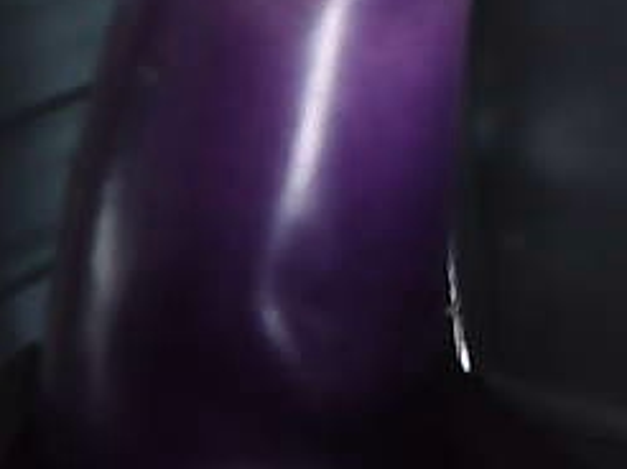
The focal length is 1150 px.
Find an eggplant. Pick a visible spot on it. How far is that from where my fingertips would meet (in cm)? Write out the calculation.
Where the fingertips would meet: pixel (228, 379), depth ~ 12.3 cm
Eggplant: pixel (245, 286), depth ~ 8.3 cm
Forward = object depth - fingertip depth = 8.3 - 12.3 = -4.0 cm
Right of the fingertips ~ 0.1 cm
Down from the fingertips ~ -1.6 cm
Total distance = sqrt(forward**2 + right**2 + down**2) = sqrt((-4.0)**2 + 0.1**2 + (-1.6)**2) = 4.3 cm
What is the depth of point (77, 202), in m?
0.091
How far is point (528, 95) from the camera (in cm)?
29.6
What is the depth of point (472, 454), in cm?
9.3
